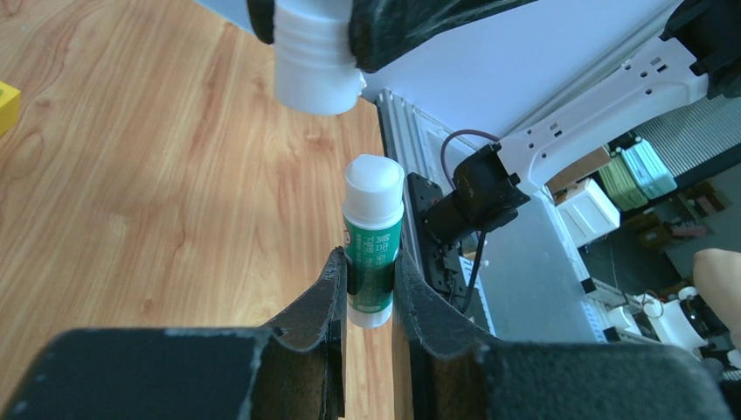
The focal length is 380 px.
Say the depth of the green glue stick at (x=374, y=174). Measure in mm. 109 mm.
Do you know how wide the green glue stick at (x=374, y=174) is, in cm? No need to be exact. 2 cm.
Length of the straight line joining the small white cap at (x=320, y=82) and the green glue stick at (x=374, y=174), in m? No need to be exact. 0.04 m.
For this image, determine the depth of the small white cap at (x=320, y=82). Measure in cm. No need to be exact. 8 cm.
